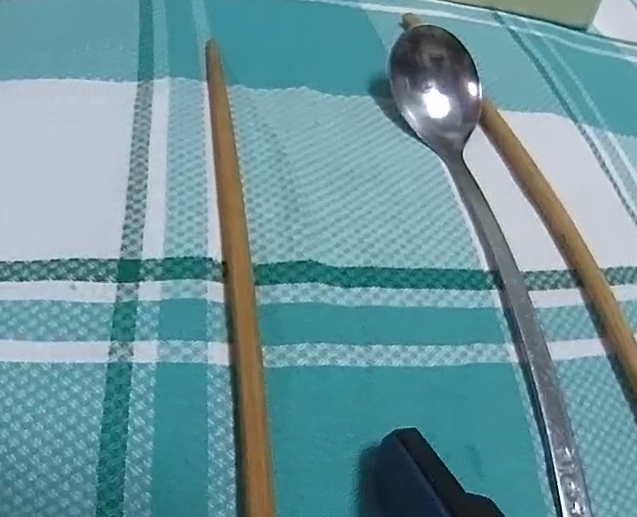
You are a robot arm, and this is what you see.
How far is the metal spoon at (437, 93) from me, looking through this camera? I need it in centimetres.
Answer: around 18.4 cm
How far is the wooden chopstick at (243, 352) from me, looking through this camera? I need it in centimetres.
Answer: around 12.6 cm
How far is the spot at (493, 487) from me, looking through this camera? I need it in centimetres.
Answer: around 11.9 cm
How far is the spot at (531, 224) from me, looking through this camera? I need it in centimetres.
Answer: around 17.6 cm
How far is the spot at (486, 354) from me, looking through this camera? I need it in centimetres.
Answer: around 14.1 cm
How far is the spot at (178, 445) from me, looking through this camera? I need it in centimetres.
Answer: around 10.9 cm
